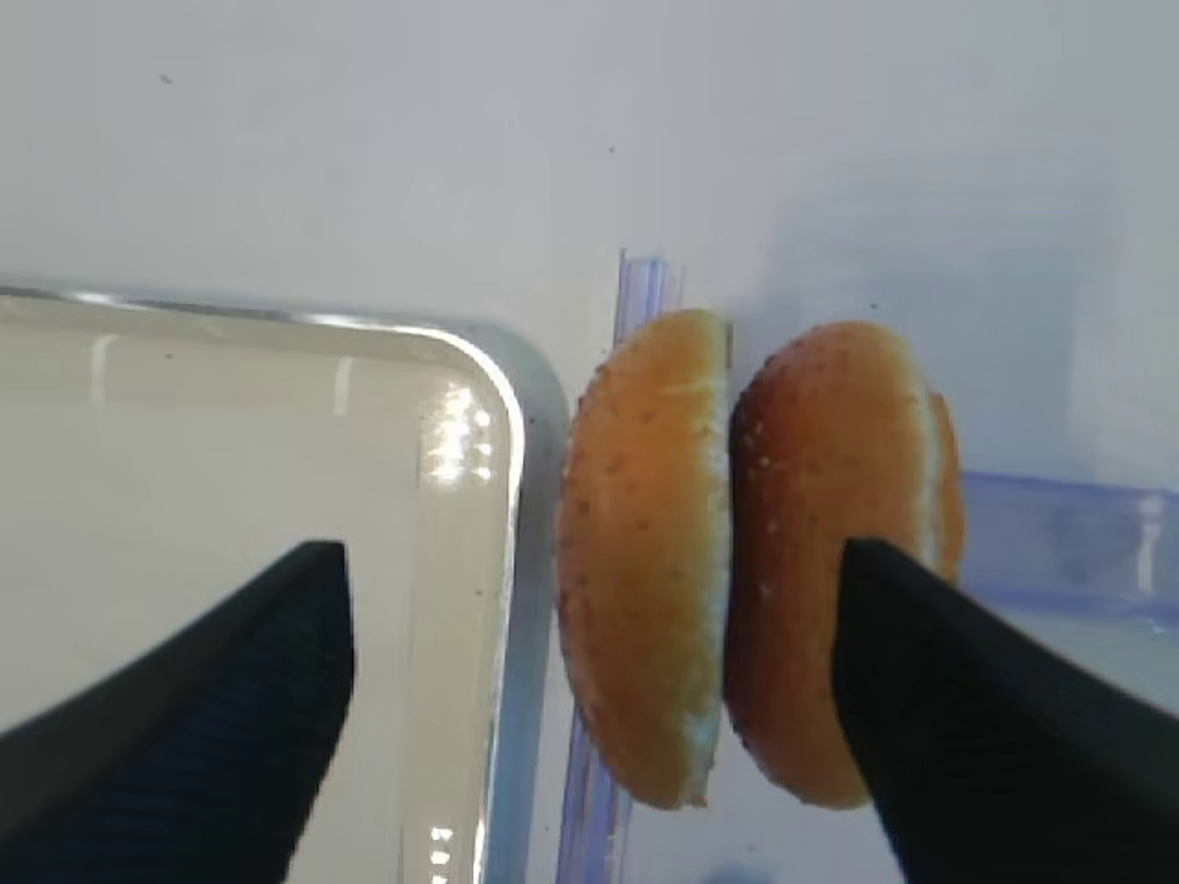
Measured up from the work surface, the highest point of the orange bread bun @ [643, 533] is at 113 mm.
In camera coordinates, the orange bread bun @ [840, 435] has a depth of 151 mm.
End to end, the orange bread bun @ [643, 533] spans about 81 mm.
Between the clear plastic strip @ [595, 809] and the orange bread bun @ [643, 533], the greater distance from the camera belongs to the clear plastic strip.
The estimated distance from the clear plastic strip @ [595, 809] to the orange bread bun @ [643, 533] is 147 mm.
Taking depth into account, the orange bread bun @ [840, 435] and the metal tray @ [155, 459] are 194 mm apart.
